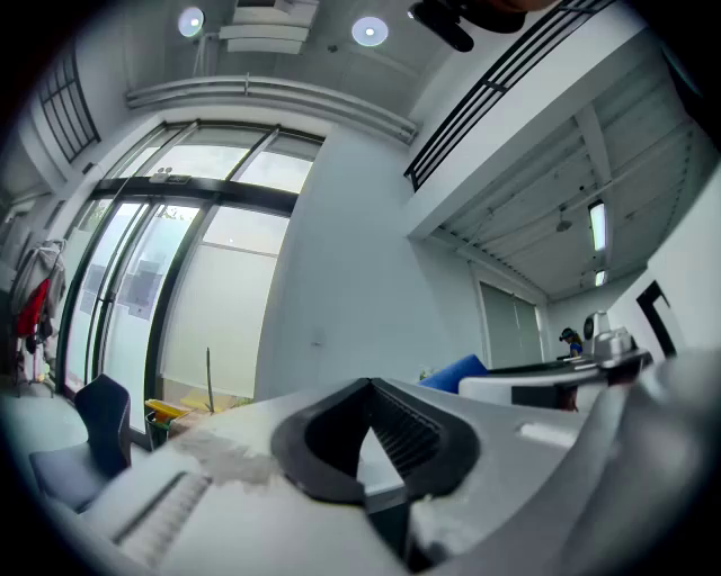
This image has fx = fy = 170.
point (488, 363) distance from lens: 159.1 cm
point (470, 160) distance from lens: 98.5 cm
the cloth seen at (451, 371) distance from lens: 14.7 cm
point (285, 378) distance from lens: 92.1 cm
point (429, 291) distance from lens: 157.6 cm
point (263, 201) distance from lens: 145.5 cm
